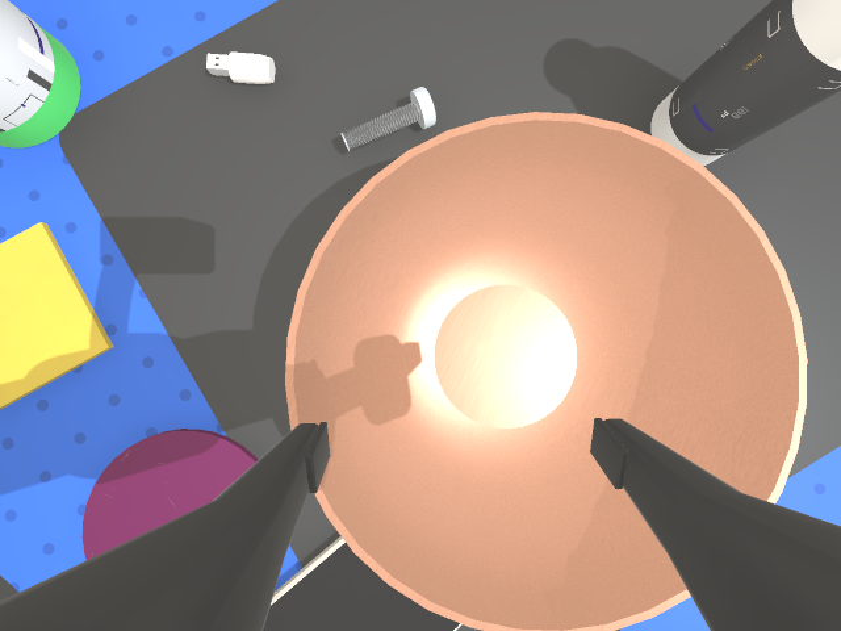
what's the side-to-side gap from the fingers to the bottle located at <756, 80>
123 millimetres to the right
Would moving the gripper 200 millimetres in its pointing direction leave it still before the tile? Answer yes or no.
no
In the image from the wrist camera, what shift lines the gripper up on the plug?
105 millimetres to the left, 131 millimetres up
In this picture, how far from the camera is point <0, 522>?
198 millimetres
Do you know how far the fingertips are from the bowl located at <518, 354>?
107 millimetres
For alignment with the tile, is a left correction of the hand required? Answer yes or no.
yes
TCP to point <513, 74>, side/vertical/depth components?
41 millimetres to the right, 132 millimetres up, 149 millimetres forward
